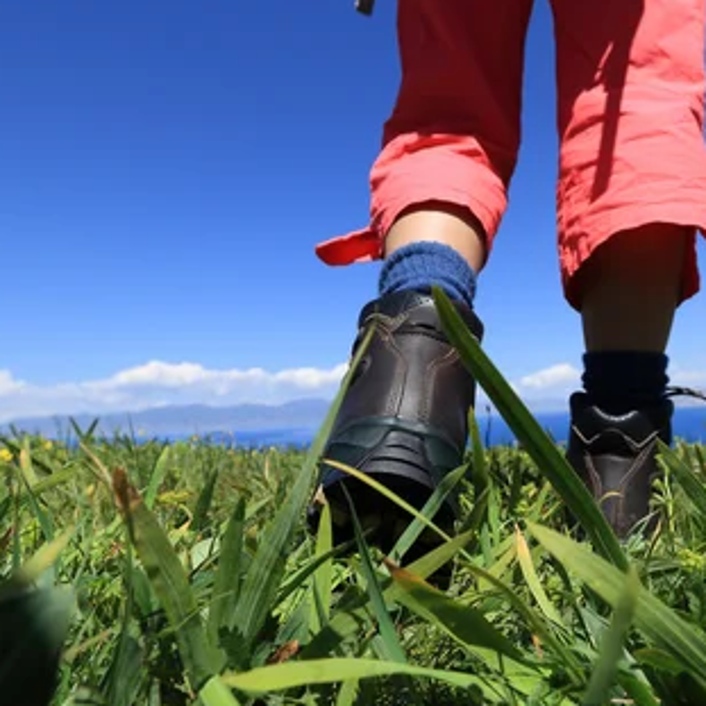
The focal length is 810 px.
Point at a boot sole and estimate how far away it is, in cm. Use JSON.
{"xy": [387, 466], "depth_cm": 46.5}
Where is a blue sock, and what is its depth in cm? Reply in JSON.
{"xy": [430, 271], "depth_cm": 57.9}
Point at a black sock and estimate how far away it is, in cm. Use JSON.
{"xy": [625, 377], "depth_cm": 59.3}
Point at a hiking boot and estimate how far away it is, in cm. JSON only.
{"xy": [400, 418], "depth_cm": 49.9}
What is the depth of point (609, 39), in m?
0.646
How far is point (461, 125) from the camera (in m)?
0.671
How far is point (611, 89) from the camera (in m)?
0.632
